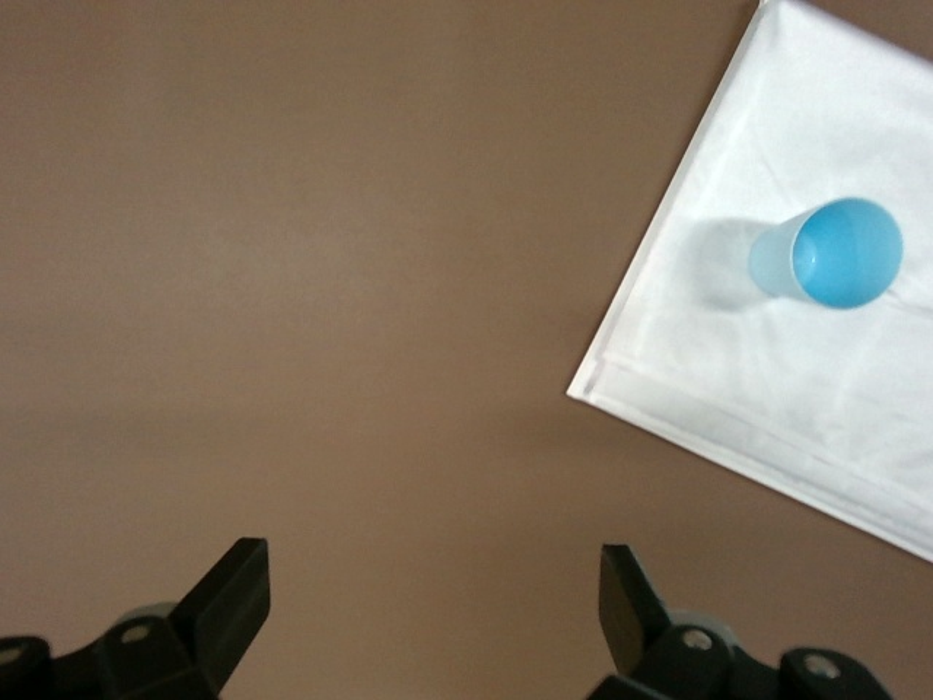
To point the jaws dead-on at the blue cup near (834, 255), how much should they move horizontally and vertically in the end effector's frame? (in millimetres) Right 291 mm and up 116 mm.
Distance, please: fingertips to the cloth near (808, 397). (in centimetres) Approx. 42.9 cm.
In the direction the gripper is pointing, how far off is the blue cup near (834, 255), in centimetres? Approx. 28.1 cm.
